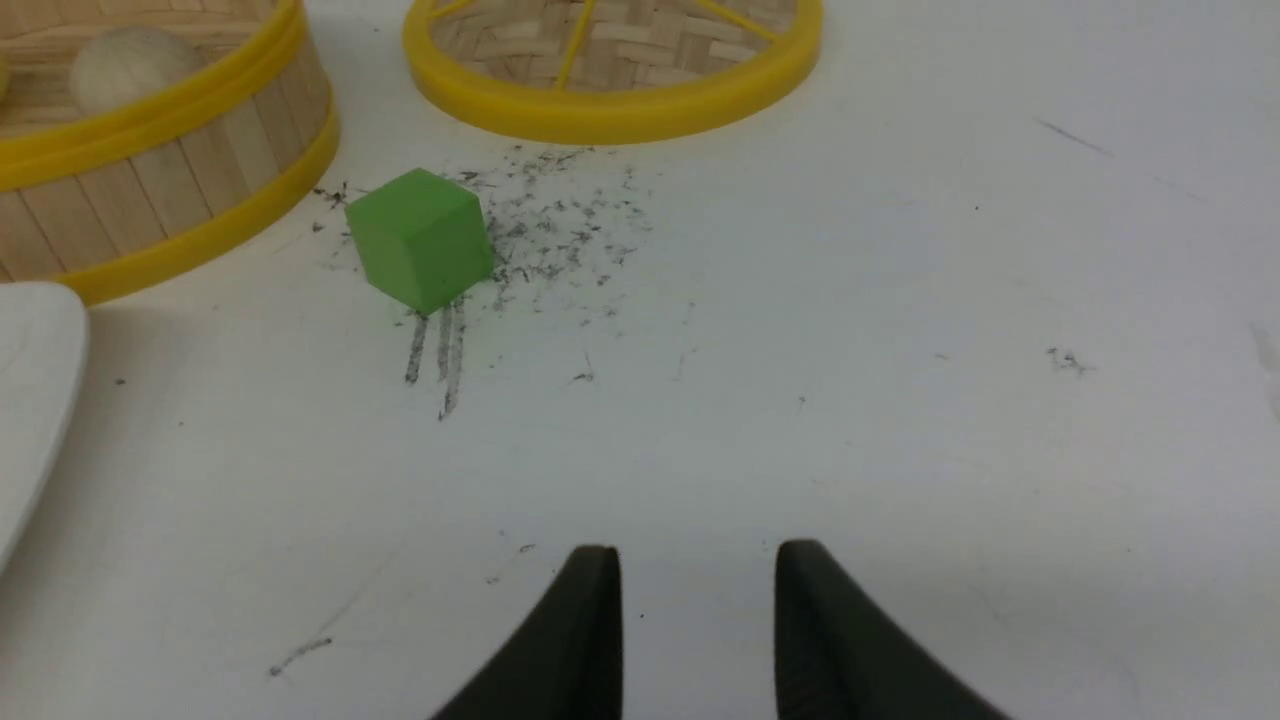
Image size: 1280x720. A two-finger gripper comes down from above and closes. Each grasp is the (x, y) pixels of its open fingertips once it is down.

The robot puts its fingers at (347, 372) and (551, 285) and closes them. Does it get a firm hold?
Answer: No

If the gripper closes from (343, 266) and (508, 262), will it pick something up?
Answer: Yes

